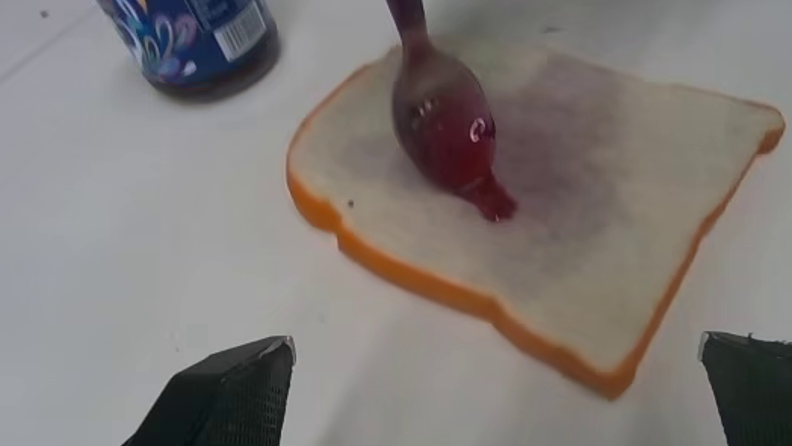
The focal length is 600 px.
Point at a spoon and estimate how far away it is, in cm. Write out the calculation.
Pixel: (445, 129)
Endpoints: (393, 88), (467, 69)
Span in pixels = sqrt((467 - 393)**2 + (88 - 69)**2) = 76 px
True span ~ 2.0 cm
Depth = focal length * true span / span in pixels = 600 * 2.0 / 76 = 15.8 cm
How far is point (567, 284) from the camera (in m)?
0.159
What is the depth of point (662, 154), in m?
0.179
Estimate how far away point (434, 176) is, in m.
0.170
